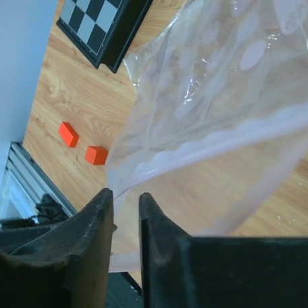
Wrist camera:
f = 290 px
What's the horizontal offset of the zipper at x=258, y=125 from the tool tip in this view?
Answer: Roughly 4.8 inches to the right for the zipper at x=258, y=125.
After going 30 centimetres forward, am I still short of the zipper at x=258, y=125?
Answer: nope
